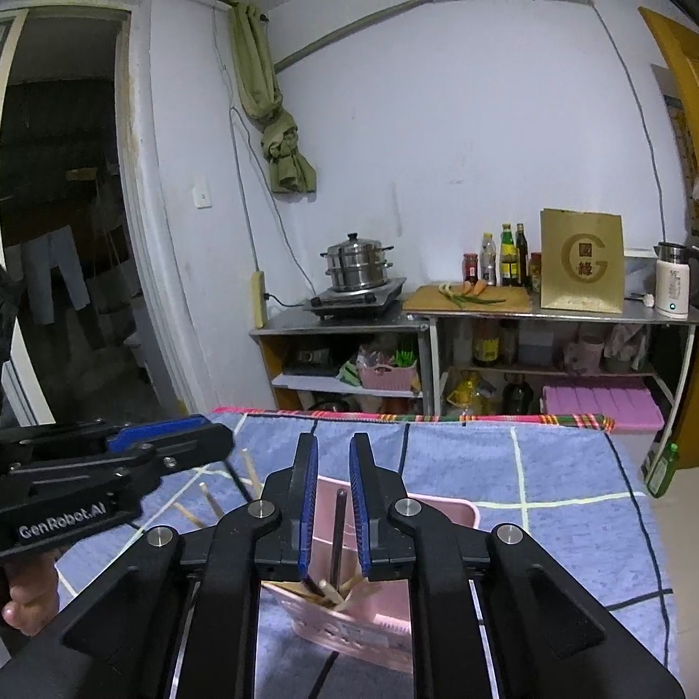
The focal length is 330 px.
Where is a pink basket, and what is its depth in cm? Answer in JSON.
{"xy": [382, 377], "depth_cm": 122.4}
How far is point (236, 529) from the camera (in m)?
0.066
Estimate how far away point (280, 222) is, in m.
1.509
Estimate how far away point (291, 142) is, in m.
1.330
